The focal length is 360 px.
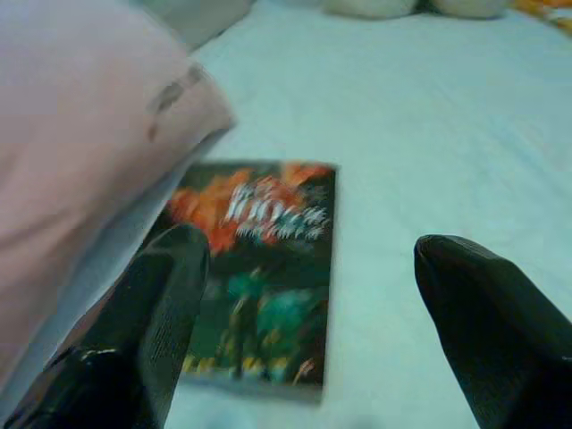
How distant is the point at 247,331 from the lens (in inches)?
8.62

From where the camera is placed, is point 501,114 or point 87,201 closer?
point 87,201

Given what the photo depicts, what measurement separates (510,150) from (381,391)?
342mm

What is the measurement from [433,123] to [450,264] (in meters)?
0.434

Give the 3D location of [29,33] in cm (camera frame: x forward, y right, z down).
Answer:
(25.9, -18.4, -12.7)

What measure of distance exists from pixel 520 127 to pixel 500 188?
16.1 cm

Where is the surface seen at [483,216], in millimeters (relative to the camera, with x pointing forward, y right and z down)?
(323, 176, 6)

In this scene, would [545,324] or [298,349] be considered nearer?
[545,324]

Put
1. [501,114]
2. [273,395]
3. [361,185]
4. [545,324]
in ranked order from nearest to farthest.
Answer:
[545,324] < [273,395] < [361,185] < [501,114]

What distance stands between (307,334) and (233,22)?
0.900 m

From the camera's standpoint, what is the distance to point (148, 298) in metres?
0.064

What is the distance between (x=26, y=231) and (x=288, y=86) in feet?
1.466

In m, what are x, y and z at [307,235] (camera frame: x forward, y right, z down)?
(0.275, 0.016, 0.019)

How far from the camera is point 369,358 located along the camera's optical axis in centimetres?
21.7

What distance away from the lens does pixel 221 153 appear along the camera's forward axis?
1.289 ft

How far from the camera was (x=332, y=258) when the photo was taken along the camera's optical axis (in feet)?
0.847

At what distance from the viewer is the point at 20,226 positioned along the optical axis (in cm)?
20.2

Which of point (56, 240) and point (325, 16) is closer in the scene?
point (56, 240)

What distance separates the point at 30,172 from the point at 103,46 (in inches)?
5.33

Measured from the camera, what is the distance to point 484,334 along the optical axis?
0.228 feet

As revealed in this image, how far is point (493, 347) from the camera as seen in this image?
6.7 centimetres

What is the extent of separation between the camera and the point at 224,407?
0.655 feet

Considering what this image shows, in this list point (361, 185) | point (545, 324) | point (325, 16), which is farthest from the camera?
point (325, 16)
